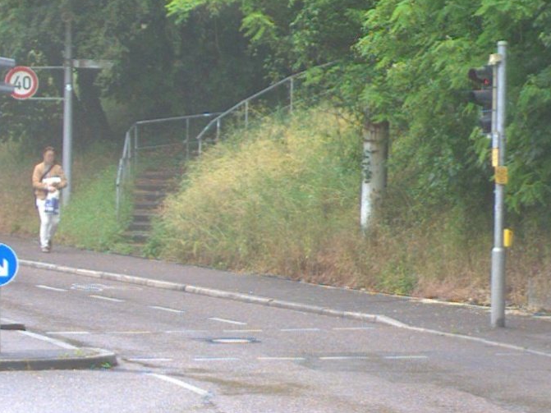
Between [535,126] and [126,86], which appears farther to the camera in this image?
[126,86]

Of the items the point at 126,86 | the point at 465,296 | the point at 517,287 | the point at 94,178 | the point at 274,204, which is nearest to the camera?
the point at 517,287

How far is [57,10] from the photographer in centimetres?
5123

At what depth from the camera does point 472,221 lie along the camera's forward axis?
3827 cm

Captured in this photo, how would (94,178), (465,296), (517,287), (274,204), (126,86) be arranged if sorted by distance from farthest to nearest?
(126,86) > (94,178) > (274,204) > (465,296) > (517,287)

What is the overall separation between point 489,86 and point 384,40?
125 inches

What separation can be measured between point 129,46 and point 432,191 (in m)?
13.2

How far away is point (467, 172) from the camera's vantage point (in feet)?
119

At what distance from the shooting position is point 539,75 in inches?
1379

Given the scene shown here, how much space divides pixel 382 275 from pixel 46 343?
11086mm

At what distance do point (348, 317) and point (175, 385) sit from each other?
10.5 meters

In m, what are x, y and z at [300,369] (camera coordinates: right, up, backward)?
(0.24, -1.56, -27.01)

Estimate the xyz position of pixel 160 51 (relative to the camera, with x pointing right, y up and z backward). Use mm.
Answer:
(-2188, 2936, -53863)

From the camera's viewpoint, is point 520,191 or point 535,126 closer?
point 535,126

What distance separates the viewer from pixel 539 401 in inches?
912

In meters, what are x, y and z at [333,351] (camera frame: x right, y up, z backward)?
(0.61, -1.51, -29.63)

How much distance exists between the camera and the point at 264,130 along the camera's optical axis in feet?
157

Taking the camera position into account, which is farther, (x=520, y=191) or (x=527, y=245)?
(x=520, y=191)

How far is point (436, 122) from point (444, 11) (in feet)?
11.7

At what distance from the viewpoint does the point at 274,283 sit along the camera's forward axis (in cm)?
3951

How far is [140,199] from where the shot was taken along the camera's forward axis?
48979 mm

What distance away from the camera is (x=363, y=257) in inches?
1609

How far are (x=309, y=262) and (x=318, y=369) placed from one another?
14.8 meters
